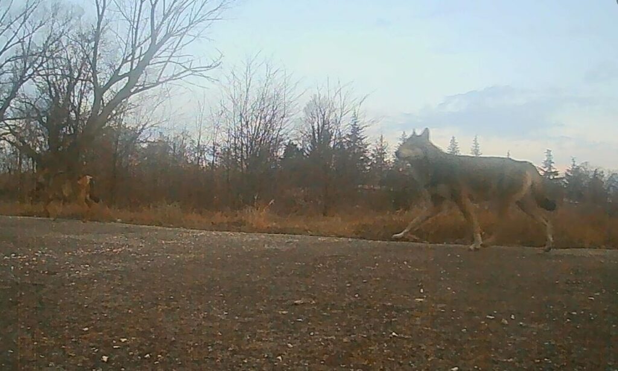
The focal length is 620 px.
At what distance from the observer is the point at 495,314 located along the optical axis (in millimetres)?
4555

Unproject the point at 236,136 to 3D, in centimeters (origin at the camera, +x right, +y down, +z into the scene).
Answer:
(-311, -212, 2667)

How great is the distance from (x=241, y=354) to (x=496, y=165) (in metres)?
7.10

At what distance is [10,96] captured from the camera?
92.9 feet

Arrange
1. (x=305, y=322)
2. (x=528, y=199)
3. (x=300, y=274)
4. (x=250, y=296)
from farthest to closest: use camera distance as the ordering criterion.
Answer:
(x=528, y=199) → (x=300, y=274) → (x=250, y=296) → (x=305, y=322)

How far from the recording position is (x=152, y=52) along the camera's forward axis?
27156mm

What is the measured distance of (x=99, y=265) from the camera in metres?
6.65

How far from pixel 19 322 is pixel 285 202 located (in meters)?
21.2

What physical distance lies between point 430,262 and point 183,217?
35.6ft

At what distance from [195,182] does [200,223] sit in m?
10.1

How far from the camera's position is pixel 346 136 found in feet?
94.0

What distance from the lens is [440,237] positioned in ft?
37.9

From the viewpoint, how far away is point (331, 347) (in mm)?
3619

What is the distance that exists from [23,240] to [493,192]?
23.7 ft

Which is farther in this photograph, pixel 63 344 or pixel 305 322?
pixel 305 322

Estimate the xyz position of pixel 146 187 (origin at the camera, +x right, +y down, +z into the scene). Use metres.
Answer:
(-6.79, 0.06, 25.84)

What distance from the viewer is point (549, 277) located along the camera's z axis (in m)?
6.44

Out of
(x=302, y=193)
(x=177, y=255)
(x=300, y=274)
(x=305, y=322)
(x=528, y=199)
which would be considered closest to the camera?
(x=305, y=322)

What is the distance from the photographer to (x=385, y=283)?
576cm

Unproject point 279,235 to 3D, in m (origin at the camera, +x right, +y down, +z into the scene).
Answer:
(-0.55, 0.94, 11.73)

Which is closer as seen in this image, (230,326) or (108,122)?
(230,326)

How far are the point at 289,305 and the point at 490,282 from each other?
2.27 meters

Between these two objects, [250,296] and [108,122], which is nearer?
[250,296]
